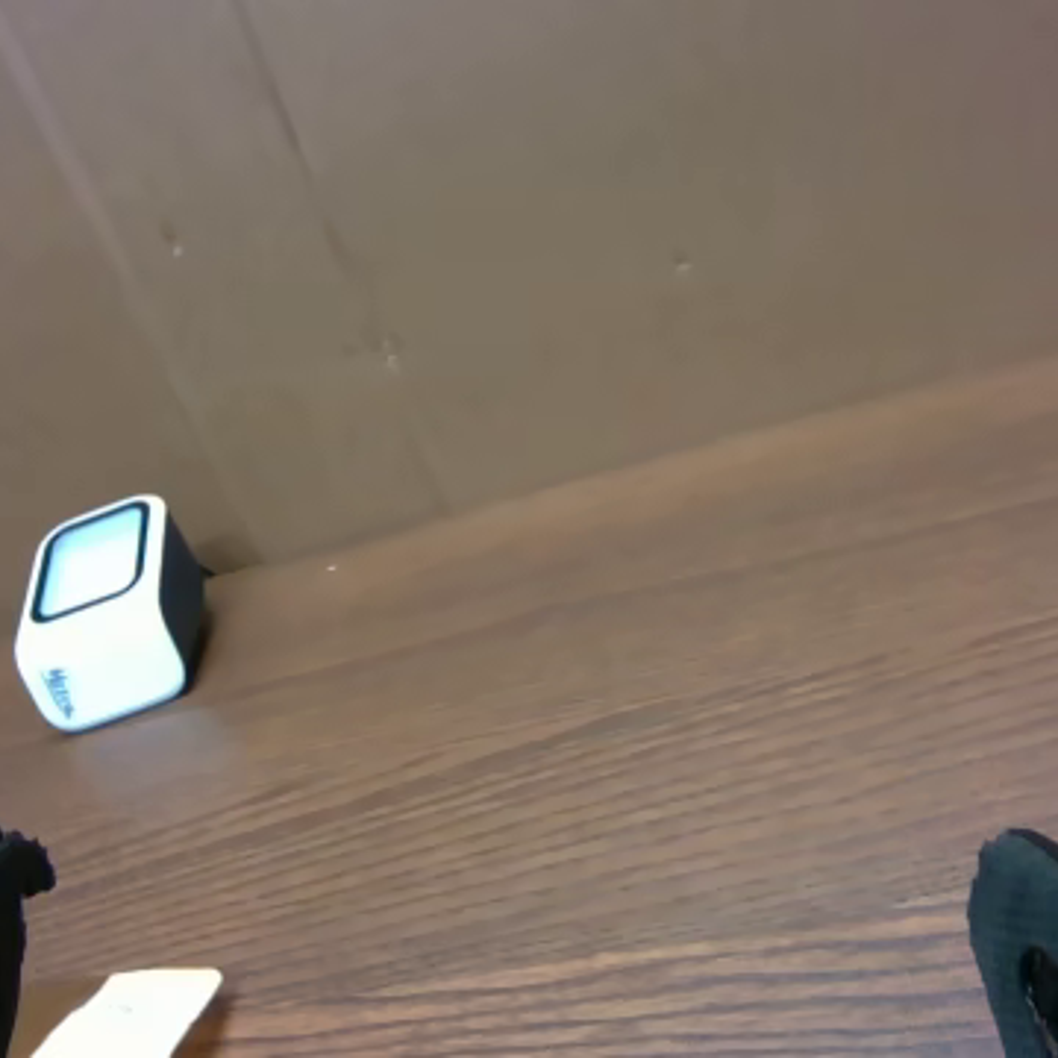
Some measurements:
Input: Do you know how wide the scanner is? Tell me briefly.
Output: 4.6 in
